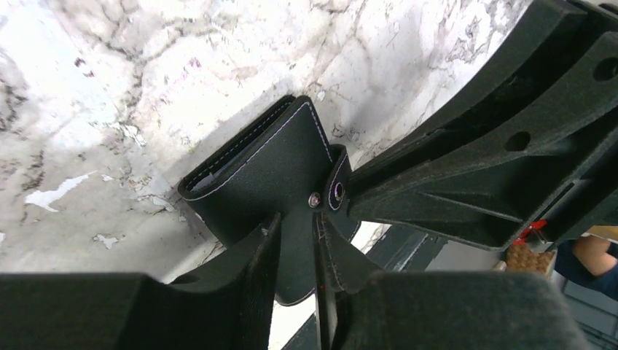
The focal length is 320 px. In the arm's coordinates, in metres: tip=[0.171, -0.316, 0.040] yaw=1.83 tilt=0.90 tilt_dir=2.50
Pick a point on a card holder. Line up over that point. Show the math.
Card holder: at (278, 164)
Where the gripper would land: (257, 198)
Error right in the image ≈ 0.000 m
Error up in the image ≈ 0.023 m
Image right, in the arm's axes = (cos(yaw), sin(yaw)) = (cos(1.83), sin(1.83)) = (-0.256, 0.967)
Image up, in the arm's axes = (-sin(yaw), cos(yaw)) = (-0.967, -0.256)
Move = error right · image right + error up · image up = 0.000 · (-0.256, 0.967) + 0.023 · (-0.967, -0.256) = (-0.022, -0.006) m
Goal = tip + move = (0.171, -0.316) + (-0.022, -0.006) = (0.149, -0.322) m
Length of the move = √((-0.022)² + (-0.006)²) = 0.023 m
Lined up to begin with (within 0.02 m)? 0.023 ≥ 0.02, so no
